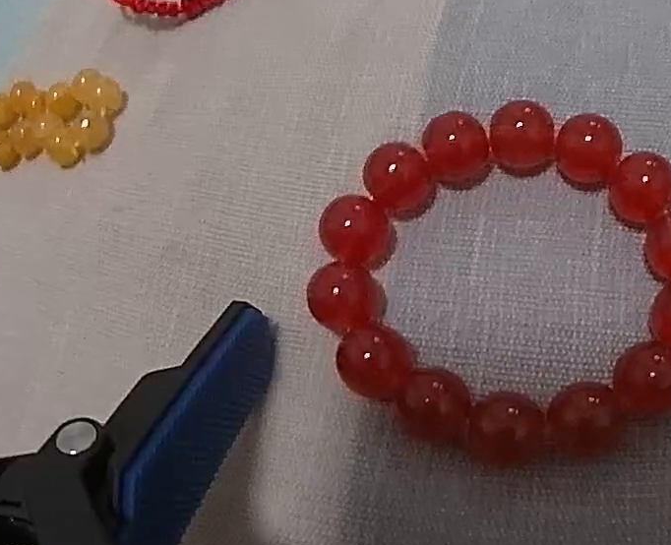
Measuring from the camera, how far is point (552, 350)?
103mm

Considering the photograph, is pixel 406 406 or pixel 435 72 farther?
pixel 435 72

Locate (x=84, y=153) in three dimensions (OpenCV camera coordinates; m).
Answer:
(-0.069, -0.027, 0.152)

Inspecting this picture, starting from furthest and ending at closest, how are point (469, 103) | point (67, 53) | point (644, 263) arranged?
point (67, 53) > point (469, 103) > point (644, 263)

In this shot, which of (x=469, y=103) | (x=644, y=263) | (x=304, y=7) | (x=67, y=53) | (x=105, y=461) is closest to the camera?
(x=105, y=461)

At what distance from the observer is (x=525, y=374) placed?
103mm

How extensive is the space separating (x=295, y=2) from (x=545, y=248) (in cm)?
9.3

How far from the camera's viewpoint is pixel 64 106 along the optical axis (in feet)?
0.508

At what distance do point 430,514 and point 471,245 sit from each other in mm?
52

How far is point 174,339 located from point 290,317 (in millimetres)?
27

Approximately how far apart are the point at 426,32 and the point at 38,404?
0.131m

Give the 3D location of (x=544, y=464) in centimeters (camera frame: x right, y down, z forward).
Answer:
(3.4, 3.4, 9.7)

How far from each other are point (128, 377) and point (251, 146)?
0.059m

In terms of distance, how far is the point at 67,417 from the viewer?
0.424ft

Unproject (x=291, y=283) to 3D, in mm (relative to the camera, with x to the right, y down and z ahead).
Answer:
(-9, 2, 122)

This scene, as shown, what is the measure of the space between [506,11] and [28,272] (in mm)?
139

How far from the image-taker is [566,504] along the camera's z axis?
94 mm

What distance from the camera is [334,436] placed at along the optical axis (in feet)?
0.361

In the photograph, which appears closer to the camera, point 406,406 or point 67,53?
point 406,406

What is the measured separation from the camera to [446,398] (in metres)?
0.099

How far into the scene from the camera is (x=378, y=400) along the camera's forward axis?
0.107 meters

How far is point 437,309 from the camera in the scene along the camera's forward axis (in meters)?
0.112

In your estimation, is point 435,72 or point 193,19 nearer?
point 435,72
